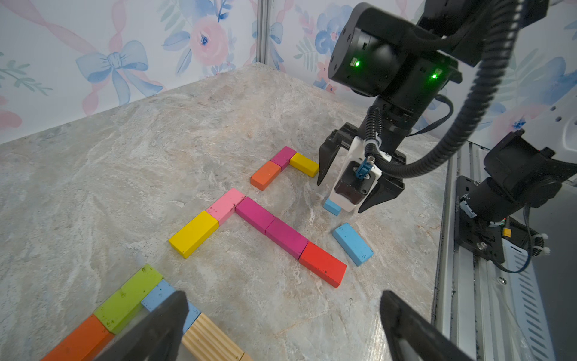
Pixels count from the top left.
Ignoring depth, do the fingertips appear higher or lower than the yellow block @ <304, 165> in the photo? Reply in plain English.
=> In the photo, the fingertips appear lower than the yellow block @ <304, 165>.
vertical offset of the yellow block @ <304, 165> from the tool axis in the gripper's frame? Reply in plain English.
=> Shift 6.5 cm down.
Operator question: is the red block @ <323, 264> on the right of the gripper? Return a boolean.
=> True
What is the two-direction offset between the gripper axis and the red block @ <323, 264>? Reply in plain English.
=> Go 5.3 cm right and 12.8 cm down.
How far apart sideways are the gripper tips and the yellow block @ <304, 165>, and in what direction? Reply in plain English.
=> It's 4.1 cm right.
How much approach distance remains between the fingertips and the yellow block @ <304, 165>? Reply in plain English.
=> Looks like 31.6 cm.
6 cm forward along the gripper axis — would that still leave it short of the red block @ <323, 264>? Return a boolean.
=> True
